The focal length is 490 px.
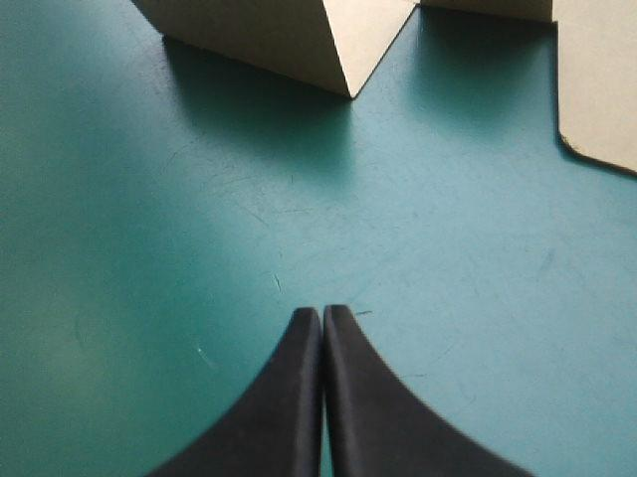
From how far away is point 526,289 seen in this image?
0.861 feet

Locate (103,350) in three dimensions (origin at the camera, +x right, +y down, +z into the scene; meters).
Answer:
(-0.118, 0.076, 0.276)

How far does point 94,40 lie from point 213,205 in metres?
0.211

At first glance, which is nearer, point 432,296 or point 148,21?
point 432,296

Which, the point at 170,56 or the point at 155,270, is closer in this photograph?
the point at 155,270

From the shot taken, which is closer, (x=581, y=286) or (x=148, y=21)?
(x=581, y=286)

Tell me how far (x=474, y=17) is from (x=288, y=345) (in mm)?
347

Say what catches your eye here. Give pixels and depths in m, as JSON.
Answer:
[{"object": "board", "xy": [597, 79], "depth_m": 0.326}]

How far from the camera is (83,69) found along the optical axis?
0.400 m

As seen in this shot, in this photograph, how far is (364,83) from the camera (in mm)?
353

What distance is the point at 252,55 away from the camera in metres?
0.360

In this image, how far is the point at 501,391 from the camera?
0.784ft

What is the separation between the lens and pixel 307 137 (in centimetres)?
33.4

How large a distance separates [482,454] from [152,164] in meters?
0.315

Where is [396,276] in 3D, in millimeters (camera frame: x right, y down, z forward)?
(46, 35, 275)

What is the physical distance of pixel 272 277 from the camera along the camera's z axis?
0.934 feet

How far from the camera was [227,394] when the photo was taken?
255 mm

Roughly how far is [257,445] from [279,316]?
0.209 meters
